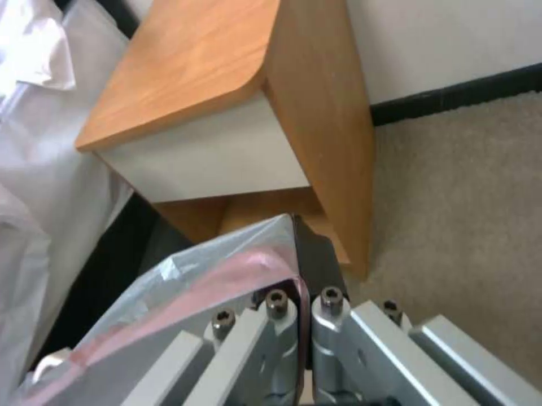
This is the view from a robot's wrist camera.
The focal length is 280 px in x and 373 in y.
**Question:** Please tell me the depth of the surface at x=131, y=103 as seen from the camera. Use mm. Number only.
**Answer:** 410

**Question:** Is the surface at x=419, y=179 nearer than 300 mm to the camera or not? Write 1 for yes and 0 for no.
**Answer:** 0

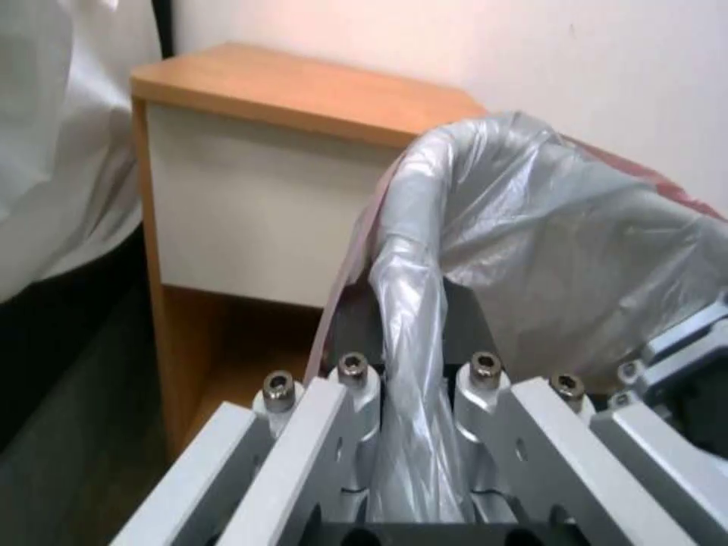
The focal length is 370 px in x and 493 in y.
**Question:** Please tell me the depth of the surface at x=119, y=497 as seen from the camera. Use mm. Number only.
**Answer:** 512

**Question:** Is the surface at x=261, y=293 nearer than 800 mm to the camera or not? Write 1 for yes and 0 for no.
**Answer:** 1

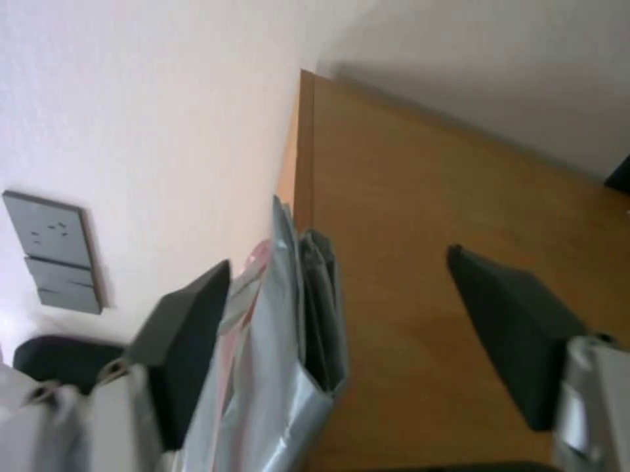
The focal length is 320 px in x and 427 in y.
**Question:** Please tell me the depth of the surface at x=500, y=134 as seen from the camera. Use mm. Number only.
**Answer:** 358

**Question:** Is the surface at x=596, y=56 nearer than 590 mm to the camera or not? Write 1 for yes and 0 for no.
**Answer:** 1

